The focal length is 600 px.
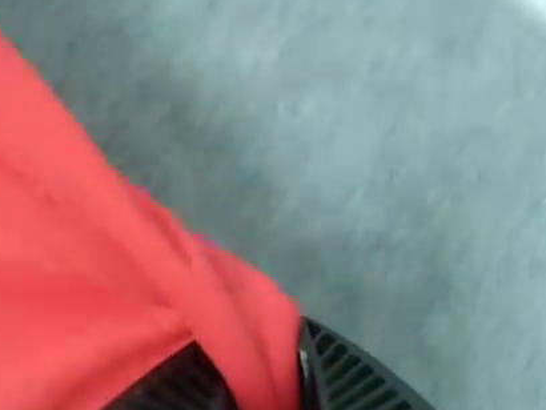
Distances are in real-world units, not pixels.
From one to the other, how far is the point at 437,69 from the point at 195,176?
0.414ft

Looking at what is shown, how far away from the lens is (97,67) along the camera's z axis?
0.219 m

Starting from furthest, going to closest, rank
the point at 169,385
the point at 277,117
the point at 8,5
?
the point at 277,117
the point at 8,5
the point at 169,385

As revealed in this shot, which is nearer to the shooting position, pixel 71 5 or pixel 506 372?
pixel 71 5

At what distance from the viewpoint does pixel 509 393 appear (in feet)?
0.846

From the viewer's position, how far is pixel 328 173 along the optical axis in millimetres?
244

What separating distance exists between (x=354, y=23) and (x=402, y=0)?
30mm

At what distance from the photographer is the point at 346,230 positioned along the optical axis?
0.796ft

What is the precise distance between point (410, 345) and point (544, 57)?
164 mm

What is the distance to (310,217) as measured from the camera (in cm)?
23.8

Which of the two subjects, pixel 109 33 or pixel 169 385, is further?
pixel 109 33

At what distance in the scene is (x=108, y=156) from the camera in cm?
21.5

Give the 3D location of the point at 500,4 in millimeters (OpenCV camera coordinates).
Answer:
(113, -99, 293)

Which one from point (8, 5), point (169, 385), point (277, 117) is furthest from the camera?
point (277, 117)

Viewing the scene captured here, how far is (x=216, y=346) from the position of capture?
0.381 ft

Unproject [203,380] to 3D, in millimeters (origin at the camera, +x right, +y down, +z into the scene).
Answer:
(-12, 31, 108)

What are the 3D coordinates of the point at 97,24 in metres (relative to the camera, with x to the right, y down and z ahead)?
(-0.063, -0.065, 0.221)

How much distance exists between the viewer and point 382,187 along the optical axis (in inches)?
9.93

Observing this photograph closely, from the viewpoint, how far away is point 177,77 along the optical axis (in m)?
0.229

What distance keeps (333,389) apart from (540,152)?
228mm

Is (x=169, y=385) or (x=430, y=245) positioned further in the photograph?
(x=430, y=245)

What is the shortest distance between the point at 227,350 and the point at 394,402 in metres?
0.035
